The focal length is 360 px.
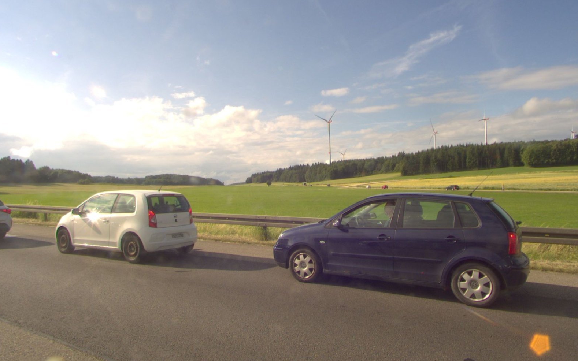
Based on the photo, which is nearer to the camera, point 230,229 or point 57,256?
point 57,256

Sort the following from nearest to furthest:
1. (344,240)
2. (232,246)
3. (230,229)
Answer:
(344,240) < (232,246) < (230,229)

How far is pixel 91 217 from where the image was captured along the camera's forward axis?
7.89 m

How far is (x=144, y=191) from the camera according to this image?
7.68 meters

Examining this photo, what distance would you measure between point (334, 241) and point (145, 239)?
3908mm

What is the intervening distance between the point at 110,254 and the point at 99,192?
1409 millimetres

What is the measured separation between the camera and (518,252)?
453 cm

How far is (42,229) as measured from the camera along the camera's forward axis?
1316 cm

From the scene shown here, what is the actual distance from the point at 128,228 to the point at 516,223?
6.76m

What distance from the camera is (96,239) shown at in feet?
25.4

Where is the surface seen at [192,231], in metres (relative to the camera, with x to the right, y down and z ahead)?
(-2.21, 1.12, 8.08)

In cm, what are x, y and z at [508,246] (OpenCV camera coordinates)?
(271, 79, 454)

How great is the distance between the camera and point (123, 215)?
293 inches

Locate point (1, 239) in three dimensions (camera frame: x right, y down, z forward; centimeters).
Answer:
(-850, 169, 1034)

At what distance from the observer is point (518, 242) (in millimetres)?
4557

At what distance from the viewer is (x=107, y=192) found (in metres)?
7.95

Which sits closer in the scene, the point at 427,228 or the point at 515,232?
the point at 515,232

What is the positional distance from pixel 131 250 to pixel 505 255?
6529 millimetres

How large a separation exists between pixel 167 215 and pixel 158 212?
25cm

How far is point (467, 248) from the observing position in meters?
4.70

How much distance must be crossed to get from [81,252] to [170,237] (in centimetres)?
265

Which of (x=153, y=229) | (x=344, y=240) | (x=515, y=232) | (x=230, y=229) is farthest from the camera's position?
(x=230, y=229)

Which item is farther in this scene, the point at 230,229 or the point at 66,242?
the point at 230,229
